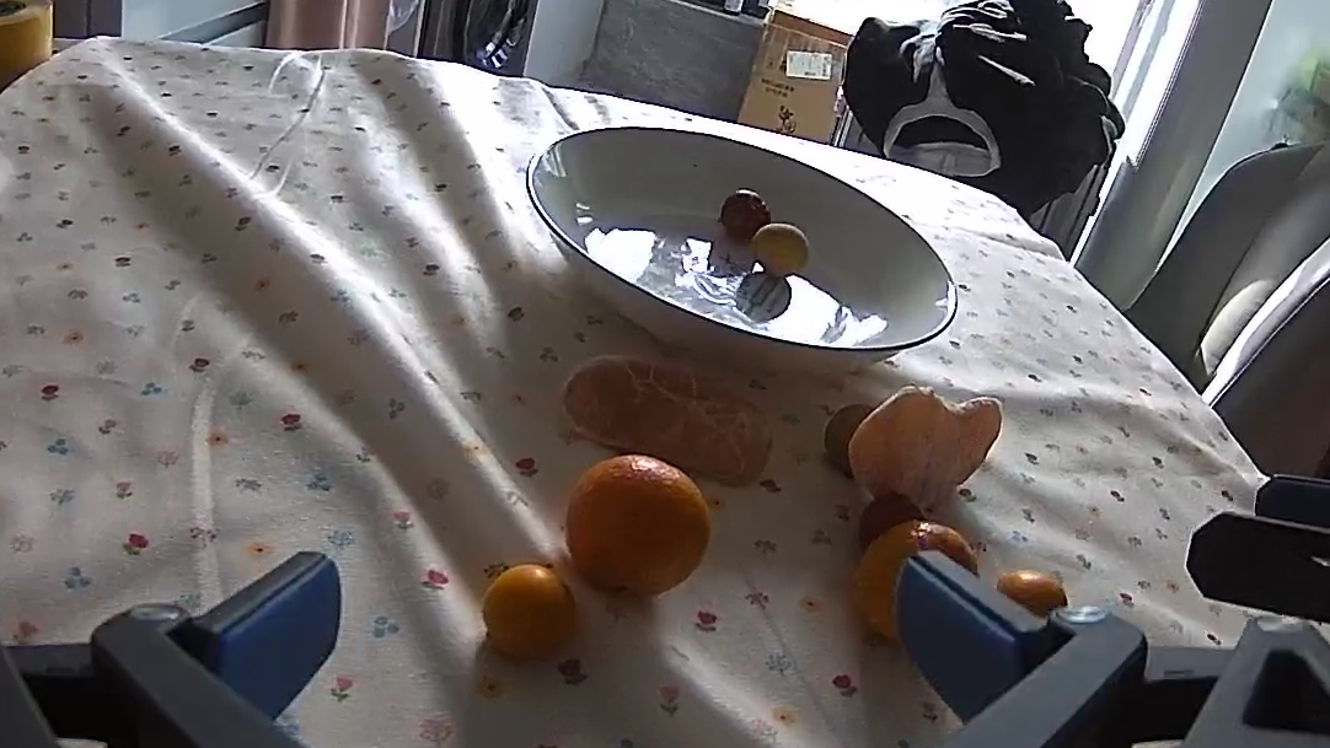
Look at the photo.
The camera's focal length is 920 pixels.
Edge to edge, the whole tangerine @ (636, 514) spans 4.0 centimetres.
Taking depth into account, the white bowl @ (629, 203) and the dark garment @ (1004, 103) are 100.0 centimetres apart.
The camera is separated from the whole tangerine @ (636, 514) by 24.7 centimetres.
